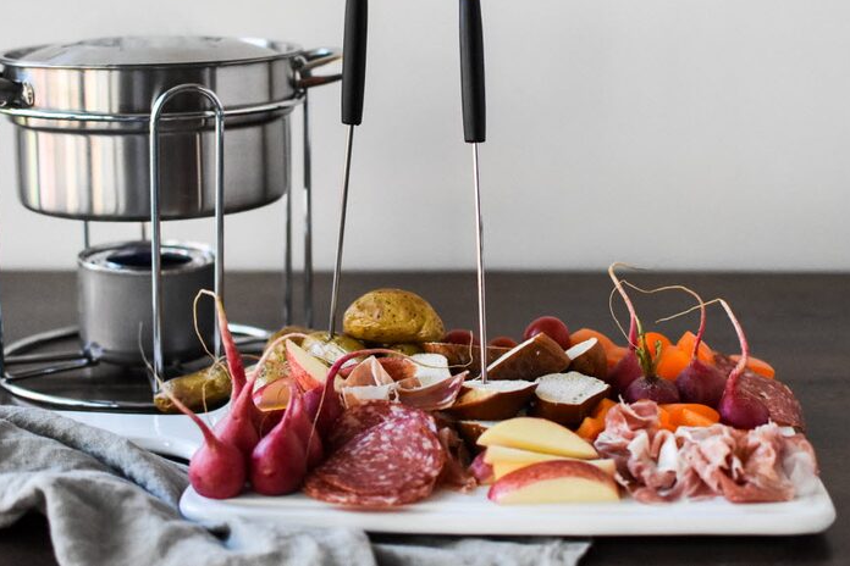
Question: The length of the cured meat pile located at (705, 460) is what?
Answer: 0.4 feet.

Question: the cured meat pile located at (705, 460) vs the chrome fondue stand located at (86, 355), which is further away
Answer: My answer is the chrome fondue stand.

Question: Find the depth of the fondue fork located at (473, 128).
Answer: The camera is 3.8 feet from the fondue fork located at (473, 128).

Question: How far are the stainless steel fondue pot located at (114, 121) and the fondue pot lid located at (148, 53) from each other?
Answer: Just about 0.2 feet.

